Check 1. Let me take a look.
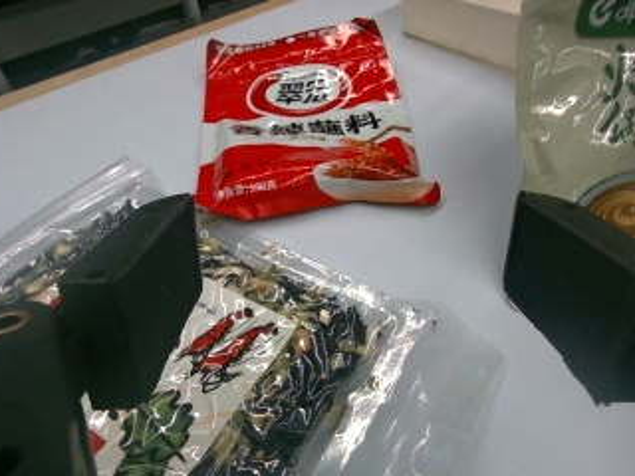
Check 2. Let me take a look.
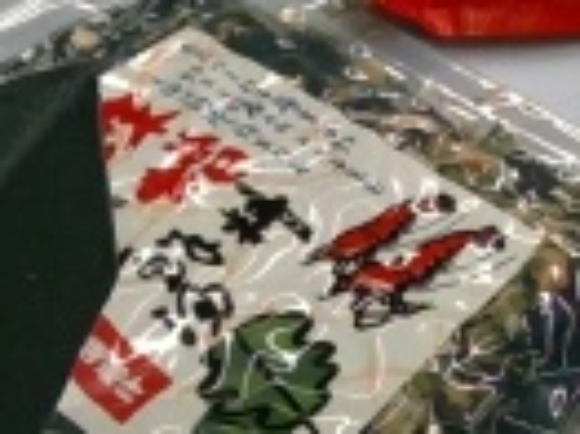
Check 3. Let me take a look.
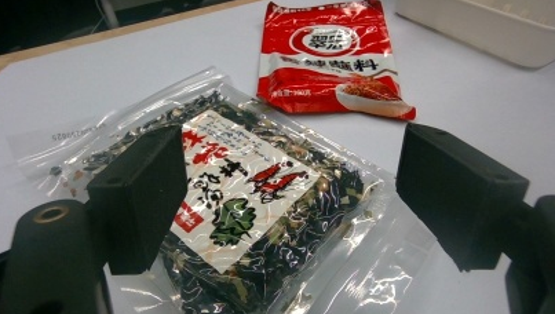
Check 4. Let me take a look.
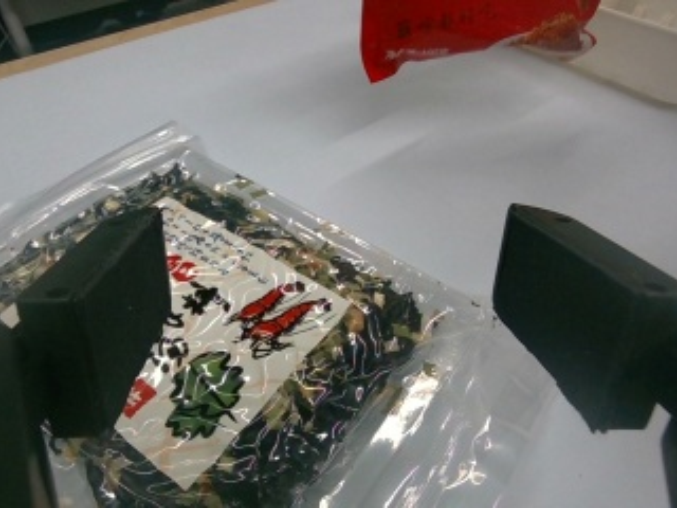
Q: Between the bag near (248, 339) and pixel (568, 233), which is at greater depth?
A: the bag near (248, 339)
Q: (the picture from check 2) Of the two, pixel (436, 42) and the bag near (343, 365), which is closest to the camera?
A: the bag near (343, 365)
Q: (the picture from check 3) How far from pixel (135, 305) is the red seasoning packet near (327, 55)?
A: 0.316 meters
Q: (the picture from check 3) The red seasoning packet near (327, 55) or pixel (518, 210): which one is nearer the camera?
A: pixel (518, 210)
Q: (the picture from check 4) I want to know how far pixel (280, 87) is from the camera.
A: 0.356 meters
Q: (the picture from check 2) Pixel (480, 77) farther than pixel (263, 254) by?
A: 0.041 meters
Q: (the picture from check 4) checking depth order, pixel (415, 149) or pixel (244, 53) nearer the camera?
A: pixel (415, 149)
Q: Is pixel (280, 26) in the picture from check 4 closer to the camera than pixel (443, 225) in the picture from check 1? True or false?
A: false
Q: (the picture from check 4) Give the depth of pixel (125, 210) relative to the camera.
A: 0.235 meters
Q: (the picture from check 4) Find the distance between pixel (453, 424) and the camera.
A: 0.179 meters
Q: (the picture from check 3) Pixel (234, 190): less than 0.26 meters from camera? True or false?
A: true
